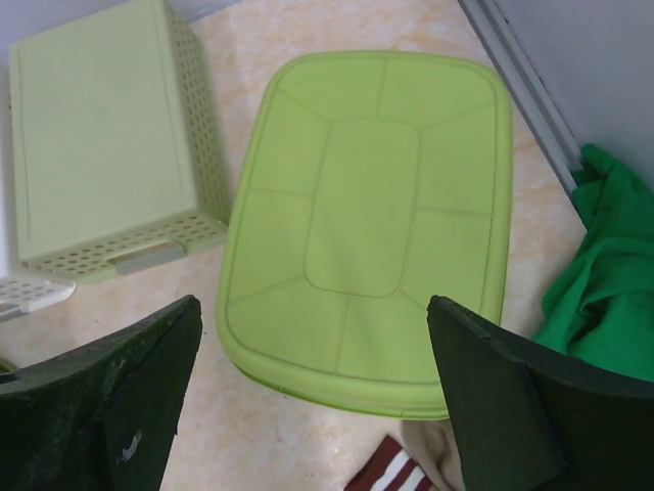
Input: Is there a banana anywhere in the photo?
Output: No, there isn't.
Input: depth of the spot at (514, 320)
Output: 382 mm
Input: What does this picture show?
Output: Two dark gripper fingers are held over a light green lid-like object with rounded corners, with a pale perforated basket to its left, a green cloth to its right and a striped cloth below.
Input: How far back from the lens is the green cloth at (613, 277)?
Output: 336 mm
